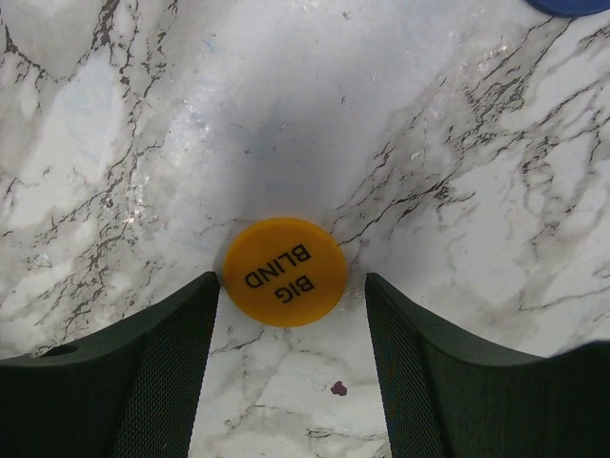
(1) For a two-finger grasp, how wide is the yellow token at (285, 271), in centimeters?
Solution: approximately 4.9 centimeters
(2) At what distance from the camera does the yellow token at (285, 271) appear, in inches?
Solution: approximately 5.7 inches
